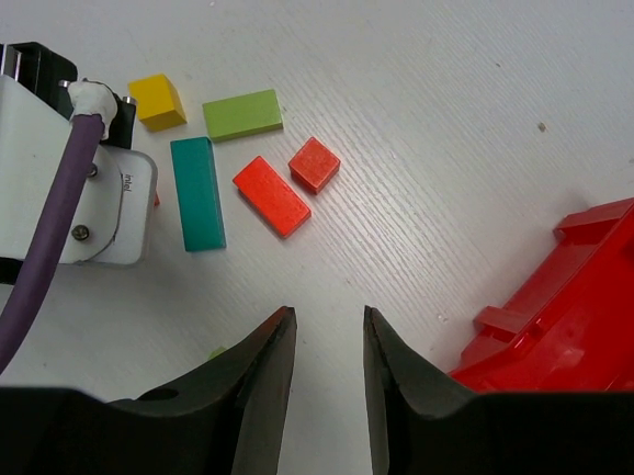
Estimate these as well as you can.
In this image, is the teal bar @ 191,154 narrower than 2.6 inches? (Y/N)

Y

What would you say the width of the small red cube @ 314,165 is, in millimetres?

27 millimetres

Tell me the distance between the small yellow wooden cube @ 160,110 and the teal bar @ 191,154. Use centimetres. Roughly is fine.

3 centimetres

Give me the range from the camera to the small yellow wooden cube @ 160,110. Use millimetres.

274 millimetres

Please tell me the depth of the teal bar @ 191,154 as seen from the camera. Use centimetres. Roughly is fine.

29 centimetres

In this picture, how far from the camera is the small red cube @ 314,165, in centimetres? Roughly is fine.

28 centimetres

